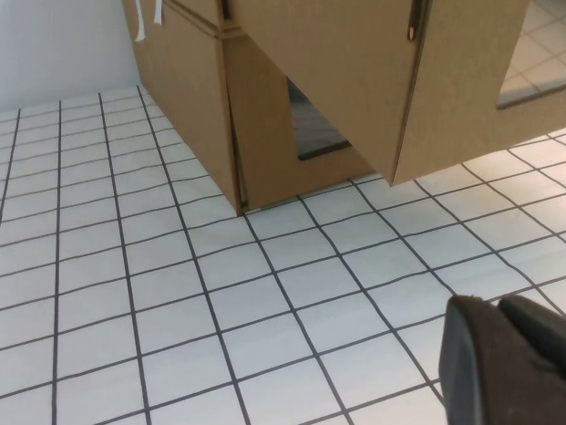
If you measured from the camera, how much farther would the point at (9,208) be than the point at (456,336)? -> approx. 0.366m
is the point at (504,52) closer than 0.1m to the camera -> no
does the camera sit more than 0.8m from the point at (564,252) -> no
